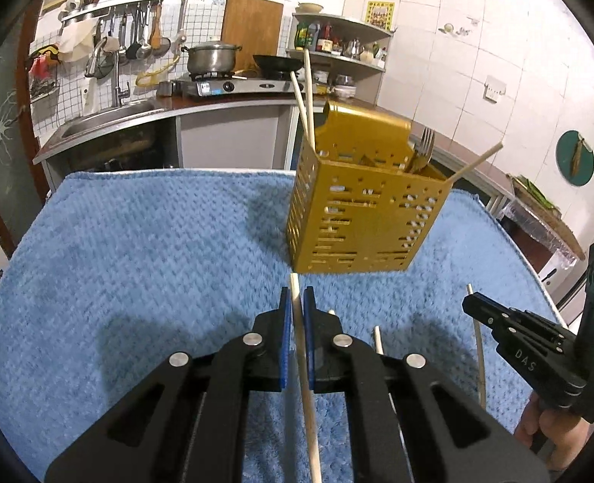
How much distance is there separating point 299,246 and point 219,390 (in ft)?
0.61

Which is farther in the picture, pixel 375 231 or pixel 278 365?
pixel 375 231

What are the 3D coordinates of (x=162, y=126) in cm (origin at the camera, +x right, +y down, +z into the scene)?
(-55.9, -47.7, 78.1)

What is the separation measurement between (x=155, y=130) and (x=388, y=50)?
167.4 centimetres

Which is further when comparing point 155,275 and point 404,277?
point 404,277

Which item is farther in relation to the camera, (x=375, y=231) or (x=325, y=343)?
(x=375, y=231)

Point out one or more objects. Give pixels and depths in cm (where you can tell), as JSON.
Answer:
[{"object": "blue cloth", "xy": [143, 260], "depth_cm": 22.5}, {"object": "gold slotted utensil holder", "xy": [365, 214], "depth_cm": 21.1}, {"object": "stove", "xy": [249, 87], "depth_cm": 90.8}, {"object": "pale wooden chopstick", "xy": [307, 405]}]

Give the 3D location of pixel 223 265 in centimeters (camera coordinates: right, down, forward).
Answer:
(-7.9, 2.5, 24.4)

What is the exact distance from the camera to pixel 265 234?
29.0 centimetres

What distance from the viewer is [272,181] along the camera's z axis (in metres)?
0.38

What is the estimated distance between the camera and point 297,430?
13.8cm

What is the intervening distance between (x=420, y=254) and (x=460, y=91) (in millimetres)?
1521

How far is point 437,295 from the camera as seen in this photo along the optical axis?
0.26 meters

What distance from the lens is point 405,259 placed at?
27.2 centimetres

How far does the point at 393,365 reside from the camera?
0.233 ft

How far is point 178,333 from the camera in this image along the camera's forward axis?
0.18m

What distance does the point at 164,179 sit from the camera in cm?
34.6

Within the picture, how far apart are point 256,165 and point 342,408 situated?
1.26 m
